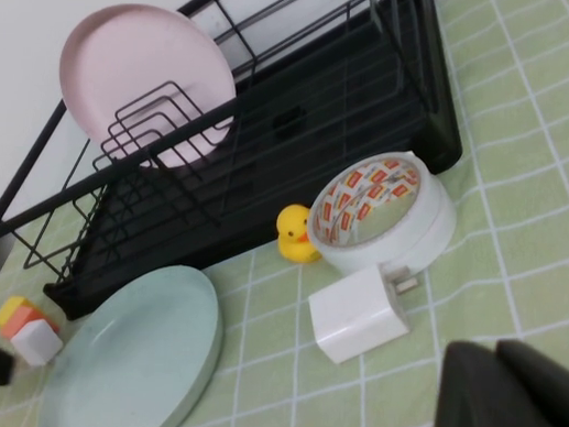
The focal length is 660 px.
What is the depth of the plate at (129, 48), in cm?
70.3
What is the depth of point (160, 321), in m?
0.55
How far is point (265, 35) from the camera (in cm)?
75.4
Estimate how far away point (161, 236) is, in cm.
61.2
